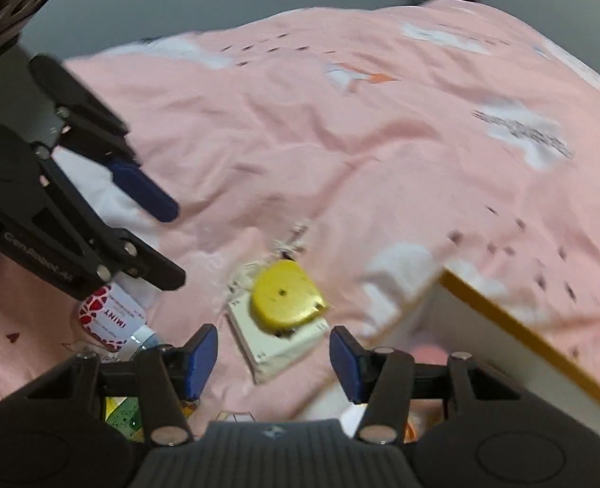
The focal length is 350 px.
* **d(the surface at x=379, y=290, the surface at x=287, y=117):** 8 in
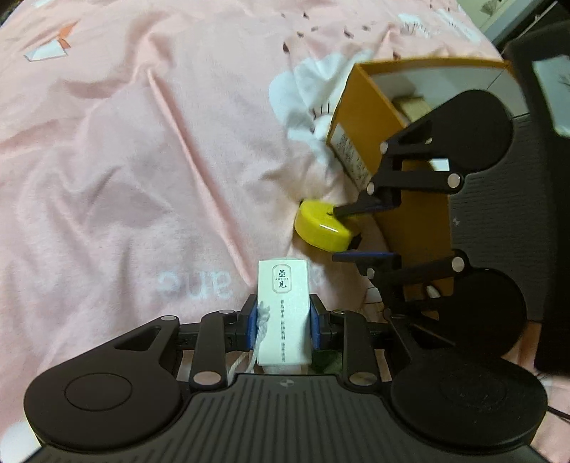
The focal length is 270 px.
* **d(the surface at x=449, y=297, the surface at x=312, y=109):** 8 in
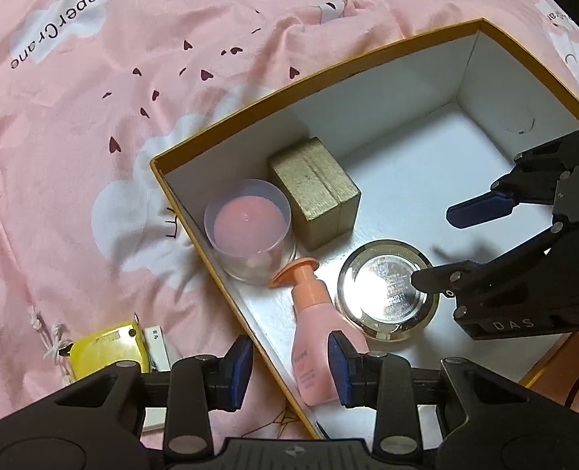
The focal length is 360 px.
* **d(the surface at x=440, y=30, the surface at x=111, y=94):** 11 in
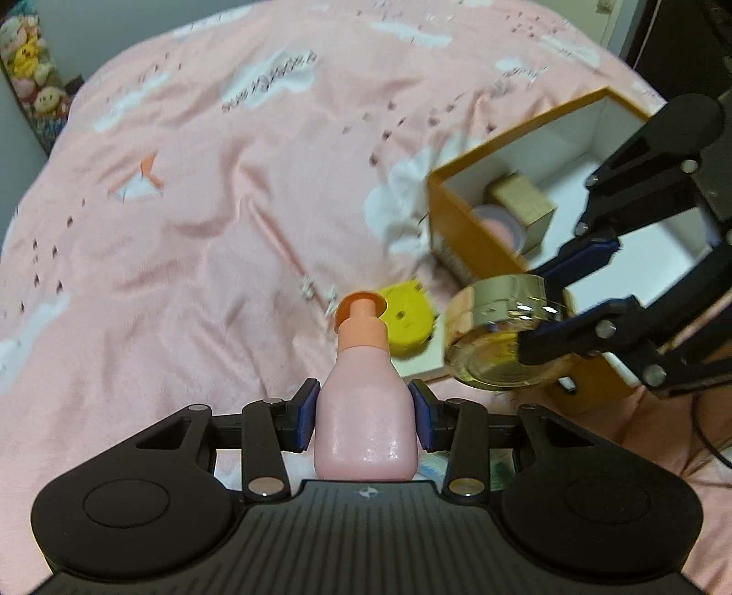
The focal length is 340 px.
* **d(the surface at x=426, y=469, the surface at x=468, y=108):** 16 in
